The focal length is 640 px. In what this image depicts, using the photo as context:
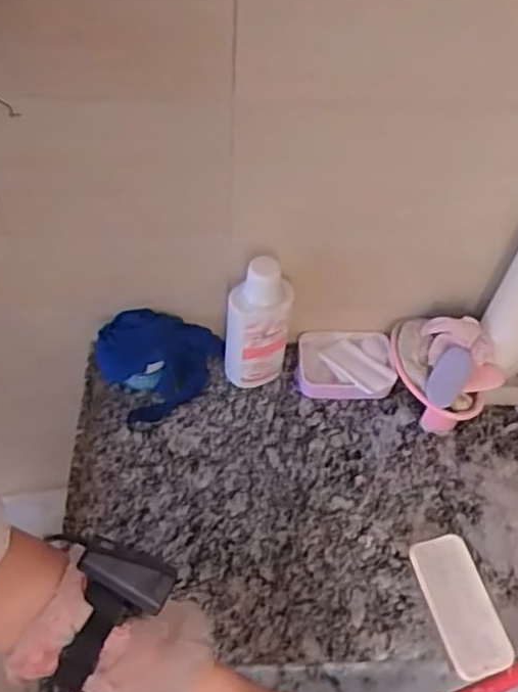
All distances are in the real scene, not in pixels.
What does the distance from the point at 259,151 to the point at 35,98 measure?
0.216 m

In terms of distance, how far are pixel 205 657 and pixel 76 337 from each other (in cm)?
50.7

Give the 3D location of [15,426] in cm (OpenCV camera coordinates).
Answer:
(-38.4, 12.7, 102.1)

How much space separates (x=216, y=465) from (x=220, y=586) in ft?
0.475

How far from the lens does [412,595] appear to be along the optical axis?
2.425ft

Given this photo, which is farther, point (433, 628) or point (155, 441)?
point (155, 441)

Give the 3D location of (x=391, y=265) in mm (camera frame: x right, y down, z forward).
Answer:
(160, -98, 773)

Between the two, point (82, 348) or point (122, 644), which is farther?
point (82, 348)

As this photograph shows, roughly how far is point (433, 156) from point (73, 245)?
16.05 inches

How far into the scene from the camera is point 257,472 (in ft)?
2.658

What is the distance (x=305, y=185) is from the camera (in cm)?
67.9

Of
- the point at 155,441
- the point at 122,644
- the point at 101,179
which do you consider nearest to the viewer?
the point at 122,644

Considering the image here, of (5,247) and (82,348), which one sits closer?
(5,247)

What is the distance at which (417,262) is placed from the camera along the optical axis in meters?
0.769

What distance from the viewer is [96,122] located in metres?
0.595

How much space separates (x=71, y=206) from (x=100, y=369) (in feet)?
0.828

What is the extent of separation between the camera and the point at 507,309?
76.1 centimetres

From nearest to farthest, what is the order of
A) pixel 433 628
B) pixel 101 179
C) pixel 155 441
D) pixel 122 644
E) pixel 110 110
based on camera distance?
pixel 122 644
pixel 110 110
pixel 101 179
pixel 433 628
pixel 155 441

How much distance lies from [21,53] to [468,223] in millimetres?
490

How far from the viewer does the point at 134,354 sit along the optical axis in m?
0.805

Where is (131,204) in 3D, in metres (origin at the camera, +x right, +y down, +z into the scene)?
(-0.136, -0.150, 0.681)

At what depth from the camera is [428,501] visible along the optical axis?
80.3 centimetres

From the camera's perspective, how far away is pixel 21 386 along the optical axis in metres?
0.958
